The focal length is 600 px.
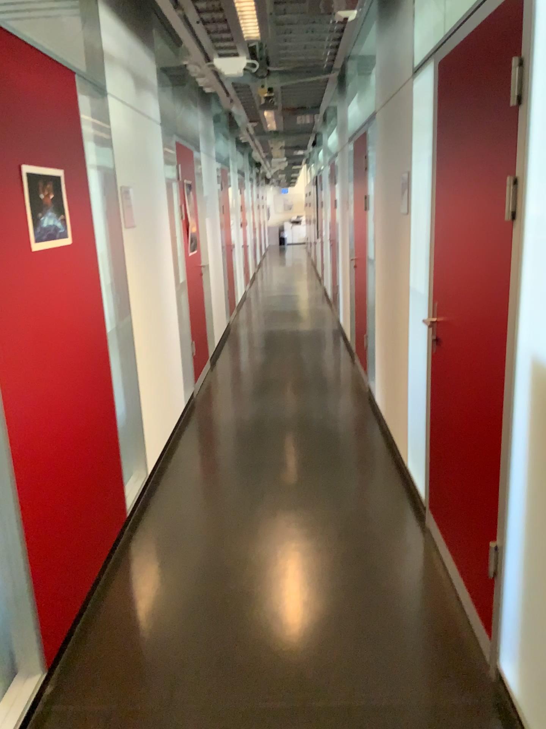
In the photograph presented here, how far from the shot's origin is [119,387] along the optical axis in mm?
3072

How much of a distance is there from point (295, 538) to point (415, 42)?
2466 millimetres

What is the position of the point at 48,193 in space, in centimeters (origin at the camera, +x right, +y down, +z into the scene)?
(-81, -59, 218)

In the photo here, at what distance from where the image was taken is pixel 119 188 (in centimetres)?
332

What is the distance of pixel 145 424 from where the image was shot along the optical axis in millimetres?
3559

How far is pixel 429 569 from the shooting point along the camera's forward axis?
101 inches

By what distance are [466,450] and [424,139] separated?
146 cm

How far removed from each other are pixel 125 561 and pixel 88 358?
37.9 inches

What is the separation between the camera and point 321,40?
314 cm

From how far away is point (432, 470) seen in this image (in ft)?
8.56

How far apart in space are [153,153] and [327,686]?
323cm

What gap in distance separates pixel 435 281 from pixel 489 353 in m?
0.73

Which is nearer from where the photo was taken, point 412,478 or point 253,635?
point 253,635

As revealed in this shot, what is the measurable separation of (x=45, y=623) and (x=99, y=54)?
2.59 meters

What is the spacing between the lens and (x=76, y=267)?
2447mm

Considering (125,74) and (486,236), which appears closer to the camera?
(486,236)

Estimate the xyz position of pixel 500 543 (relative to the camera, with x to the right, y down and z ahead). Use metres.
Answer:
(0.71, 0.58, 1.87)

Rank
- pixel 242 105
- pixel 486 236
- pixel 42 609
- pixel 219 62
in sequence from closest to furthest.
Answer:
pixel 486 236
pixel 42 609
pixel 219 62
pixel 242 105

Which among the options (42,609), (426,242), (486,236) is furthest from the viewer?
(426,242)

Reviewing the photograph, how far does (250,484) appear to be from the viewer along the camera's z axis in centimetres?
351

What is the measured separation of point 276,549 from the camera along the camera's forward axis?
282cm

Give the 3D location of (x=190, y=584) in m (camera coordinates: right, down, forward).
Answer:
(-0.35, 0.98, 2.60)
